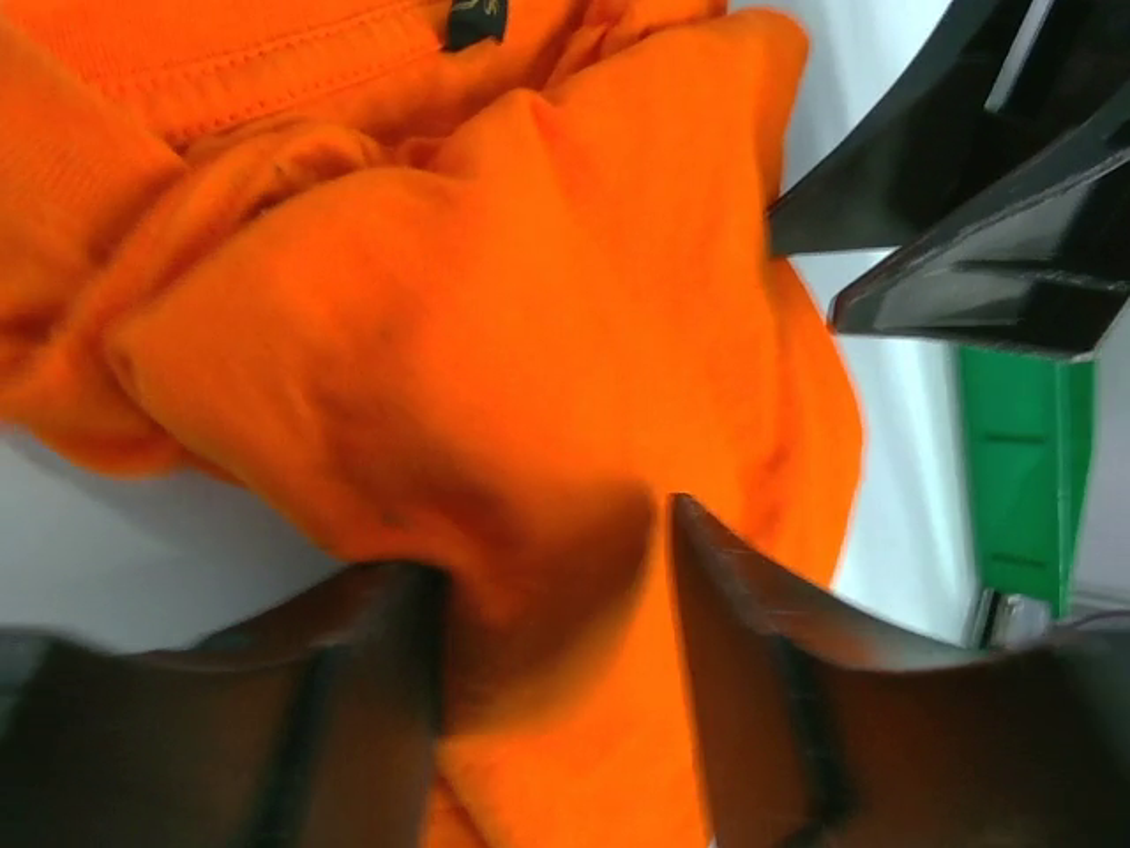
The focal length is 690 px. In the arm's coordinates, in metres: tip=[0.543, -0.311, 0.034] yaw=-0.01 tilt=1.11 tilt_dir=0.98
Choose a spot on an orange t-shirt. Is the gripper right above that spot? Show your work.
Orange t-shirt: pixel (461, 304)
Where the gripper would land: (559, 494)
Gap right in the image ≈ -0.036 m
Gap up in the image ≈ 0.037 m
Image right, in the arm's axes = (cos(yaw), sin(yaw)) = (cos(-0.01), sin(-0.01)) = (1.000, -0.010)
Image up, in the arm's axes = (-sin(yaw), cos(yaw)) = (0.010, 1.000)
Move = gap right × image right + gap up × image up = -0.036 × (1.000, -0.010) + 0.037 × (0.010, 1.000) = (-0.036, 0.037) m
Target = tip + move = (0.543, -0.311) + (-0.036, 0.037) = (0.507, -0.274) m
Length of the move = √((-0.036)² + 0.037²) = 0.052 m
Lined up (within 0.02 m)? 0.052 ≥ 0.02, so no
